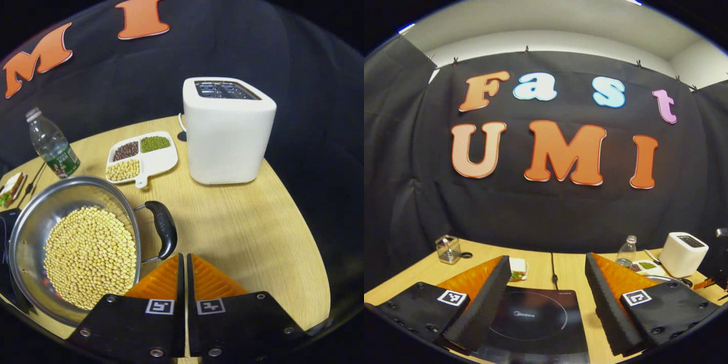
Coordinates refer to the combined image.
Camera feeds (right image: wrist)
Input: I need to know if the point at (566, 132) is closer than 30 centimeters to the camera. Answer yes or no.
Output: no
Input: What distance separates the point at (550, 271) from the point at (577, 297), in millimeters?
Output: 174 millimeters
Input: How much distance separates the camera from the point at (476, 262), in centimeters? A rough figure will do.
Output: Approximately 50 centimeters.
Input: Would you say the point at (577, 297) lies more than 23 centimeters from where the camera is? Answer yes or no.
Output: yes
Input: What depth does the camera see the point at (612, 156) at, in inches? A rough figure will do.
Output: Approximately 25 inches.
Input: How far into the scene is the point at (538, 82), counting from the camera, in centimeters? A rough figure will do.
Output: It's 64 centimeters away.
